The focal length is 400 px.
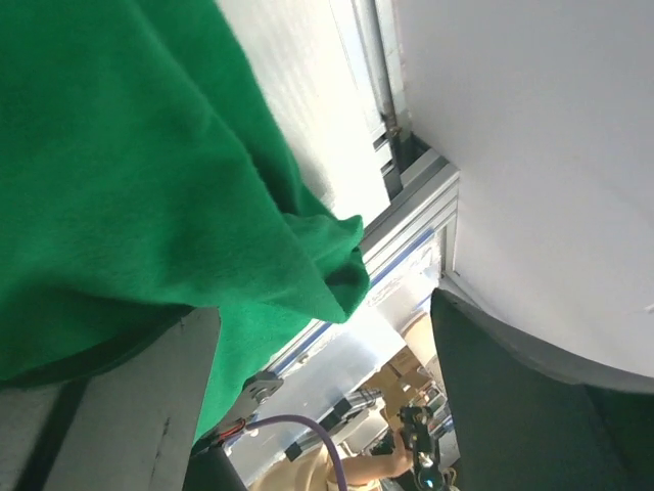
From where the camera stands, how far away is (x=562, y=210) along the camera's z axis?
0.718ft

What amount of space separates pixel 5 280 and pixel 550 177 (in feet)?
0.744

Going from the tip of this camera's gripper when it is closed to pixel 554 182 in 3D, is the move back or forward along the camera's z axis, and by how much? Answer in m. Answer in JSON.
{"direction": "forward", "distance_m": 0.056}

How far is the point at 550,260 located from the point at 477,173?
0.078 m

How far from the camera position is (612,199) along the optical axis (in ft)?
0.594

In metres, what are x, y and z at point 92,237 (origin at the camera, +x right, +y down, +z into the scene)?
(-0.055, -0.004, 0.091)

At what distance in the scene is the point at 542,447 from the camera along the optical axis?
7.2 centimetres

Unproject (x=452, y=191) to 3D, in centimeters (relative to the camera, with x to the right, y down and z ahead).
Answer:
(9.8, -5.1, 31.5)

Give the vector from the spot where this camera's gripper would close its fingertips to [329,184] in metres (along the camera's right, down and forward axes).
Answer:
(0.002, -0.052, 0.045)

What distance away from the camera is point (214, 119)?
3.84 inches

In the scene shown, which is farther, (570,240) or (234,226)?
(570,240)

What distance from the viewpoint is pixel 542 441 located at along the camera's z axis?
0.072 m

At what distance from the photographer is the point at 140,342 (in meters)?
0.094

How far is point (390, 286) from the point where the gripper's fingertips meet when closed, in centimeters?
27.1

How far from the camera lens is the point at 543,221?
9.57 inches

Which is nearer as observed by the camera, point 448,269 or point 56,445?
point 56,445

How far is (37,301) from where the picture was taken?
92 mm

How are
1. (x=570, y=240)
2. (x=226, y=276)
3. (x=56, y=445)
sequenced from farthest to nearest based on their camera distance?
(x=570, y=240)
(x=226, y=276)
(x=56, y=445)

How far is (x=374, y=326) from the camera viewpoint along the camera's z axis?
0.518 metres

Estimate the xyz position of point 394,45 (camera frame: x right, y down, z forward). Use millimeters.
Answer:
(38, -121, 227)

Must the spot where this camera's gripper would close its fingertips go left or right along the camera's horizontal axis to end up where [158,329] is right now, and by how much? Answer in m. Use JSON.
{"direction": "left", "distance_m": 0.043}

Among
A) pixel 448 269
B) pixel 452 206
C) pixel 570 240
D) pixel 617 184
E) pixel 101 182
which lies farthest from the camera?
pixel 448 269

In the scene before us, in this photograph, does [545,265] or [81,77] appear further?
[545,265]

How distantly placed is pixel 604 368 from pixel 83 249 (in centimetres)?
11.5

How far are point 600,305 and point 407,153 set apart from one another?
0.562 feet

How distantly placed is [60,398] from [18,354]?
44 millimetres

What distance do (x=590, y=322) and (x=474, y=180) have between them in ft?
0.453
